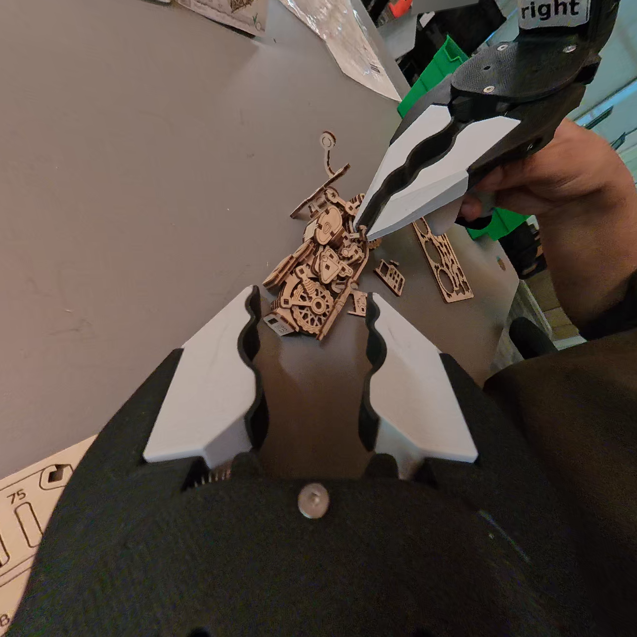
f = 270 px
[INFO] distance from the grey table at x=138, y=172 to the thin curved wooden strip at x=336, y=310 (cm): 13.5
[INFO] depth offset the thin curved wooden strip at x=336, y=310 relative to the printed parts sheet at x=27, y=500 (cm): 9.0
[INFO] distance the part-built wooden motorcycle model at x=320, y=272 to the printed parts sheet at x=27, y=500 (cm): 14.9
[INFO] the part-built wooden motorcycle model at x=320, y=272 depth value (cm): 16.3
